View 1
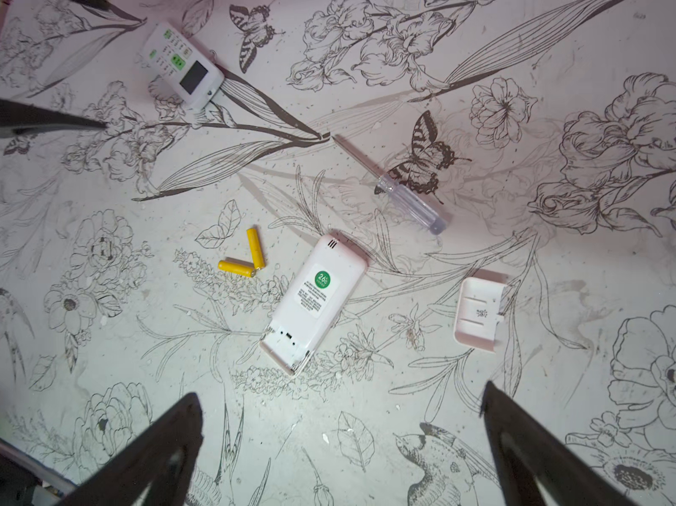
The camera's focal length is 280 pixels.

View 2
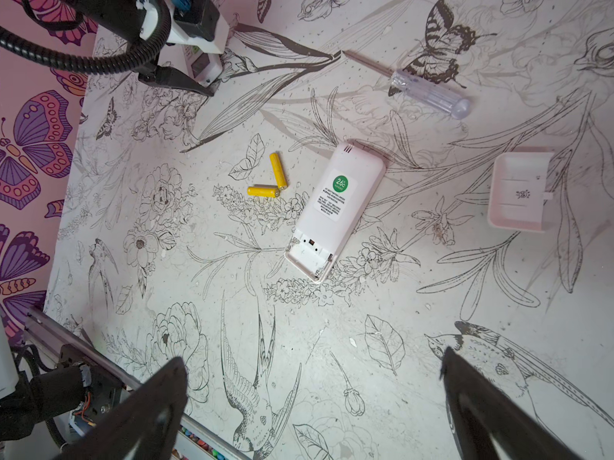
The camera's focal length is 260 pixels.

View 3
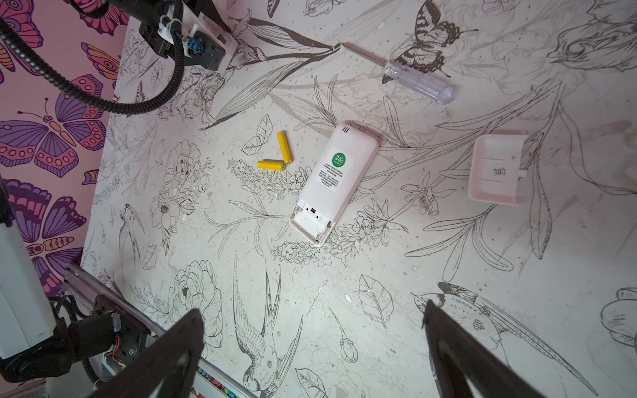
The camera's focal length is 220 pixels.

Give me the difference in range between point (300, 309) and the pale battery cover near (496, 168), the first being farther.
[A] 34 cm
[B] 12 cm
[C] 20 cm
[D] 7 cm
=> [D]
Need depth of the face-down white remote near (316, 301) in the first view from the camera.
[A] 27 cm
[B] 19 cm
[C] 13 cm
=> [A]
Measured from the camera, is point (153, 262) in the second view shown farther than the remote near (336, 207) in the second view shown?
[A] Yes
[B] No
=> [A]
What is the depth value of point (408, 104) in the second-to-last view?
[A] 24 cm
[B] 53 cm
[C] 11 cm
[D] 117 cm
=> [A]
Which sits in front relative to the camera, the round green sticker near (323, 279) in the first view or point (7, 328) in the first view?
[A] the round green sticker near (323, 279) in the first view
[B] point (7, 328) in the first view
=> [A]
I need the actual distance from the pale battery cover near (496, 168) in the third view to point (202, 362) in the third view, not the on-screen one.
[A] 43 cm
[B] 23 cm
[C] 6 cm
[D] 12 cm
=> [A]
